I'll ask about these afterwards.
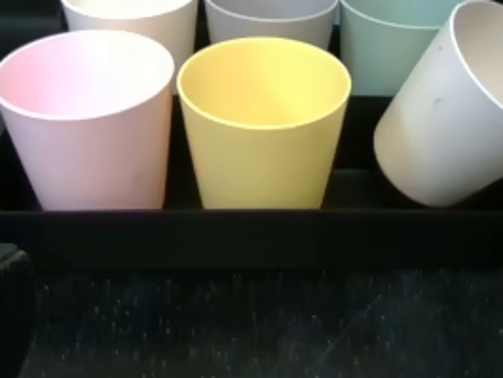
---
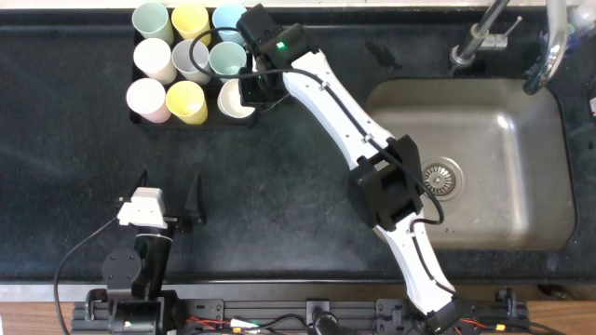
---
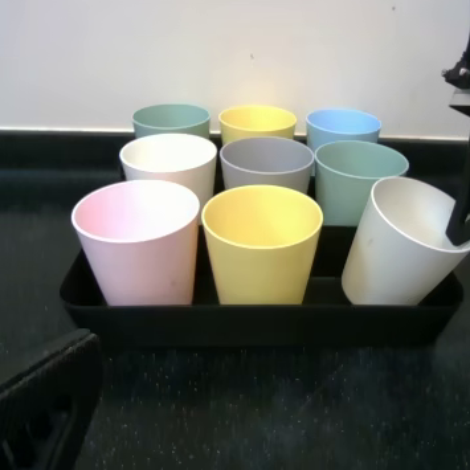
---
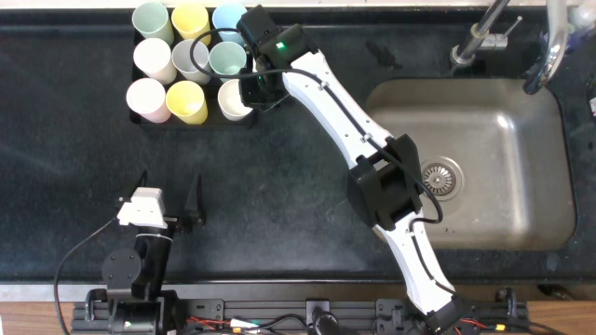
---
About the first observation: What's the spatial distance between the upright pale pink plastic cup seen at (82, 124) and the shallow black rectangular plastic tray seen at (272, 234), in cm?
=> Just about 9 cm.
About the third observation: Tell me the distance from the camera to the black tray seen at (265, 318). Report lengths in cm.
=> 27 cm.
